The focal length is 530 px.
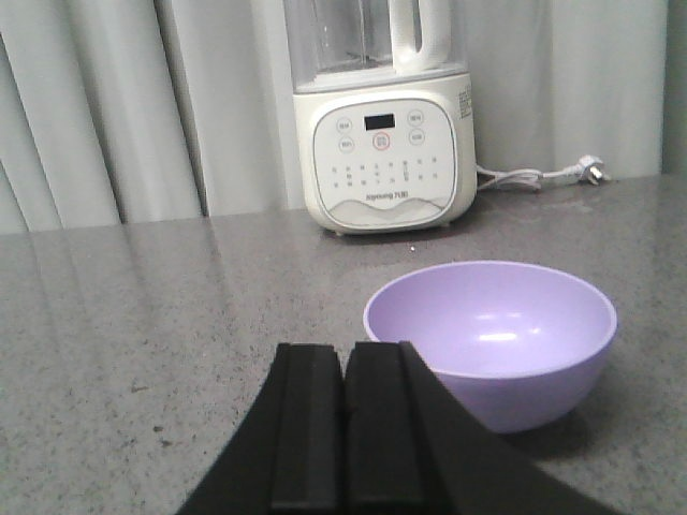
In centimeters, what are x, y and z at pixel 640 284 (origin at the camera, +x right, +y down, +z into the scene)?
(23.4, 3.5, 42.4)

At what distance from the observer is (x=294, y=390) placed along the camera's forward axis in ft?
0.308

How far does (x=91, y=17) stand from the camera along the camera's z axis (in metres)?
0.748

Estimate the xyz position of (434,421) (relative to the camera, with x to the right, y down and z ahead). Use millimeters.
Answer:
(14, 28, 83)

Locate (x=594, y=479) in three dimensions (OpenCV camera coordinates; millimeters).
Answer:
(117, 112, 252)

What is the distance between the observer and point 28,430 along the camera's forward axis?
0.346m

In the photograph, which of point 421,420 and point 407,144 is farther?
point 407,144

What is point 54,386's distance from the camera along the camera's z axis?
394mm

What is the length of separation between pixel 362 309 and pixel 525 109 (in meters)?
0.413

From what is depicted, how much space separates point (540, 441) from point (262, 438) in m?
0.240

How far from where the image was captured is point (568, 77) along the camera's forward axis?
0.697 metres

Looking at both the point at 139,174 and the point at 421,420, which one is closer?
the point at 421,420

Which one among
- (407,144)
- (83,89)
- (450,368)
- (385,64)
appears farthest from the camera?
(83,89)

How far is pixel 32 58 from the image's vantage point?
2.432 ft

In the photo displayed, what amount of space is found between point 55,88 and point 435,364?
692 millimetres

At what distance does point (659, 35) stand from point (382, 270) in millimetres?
467

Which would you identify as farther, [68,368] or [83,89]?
[83,89]

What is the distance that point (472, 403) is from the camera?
25.3cm

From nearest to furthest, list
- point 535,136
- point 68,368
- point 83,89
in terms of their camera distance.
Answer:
point 68,368, point 535,136, point 83,89

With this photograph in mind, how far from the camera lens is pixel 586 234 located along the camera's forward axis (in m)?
0.537

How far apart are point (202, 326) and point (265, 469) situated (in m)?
0.397

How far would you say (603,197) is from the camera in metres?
0.638

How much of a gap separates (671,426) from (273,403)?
26.8cm
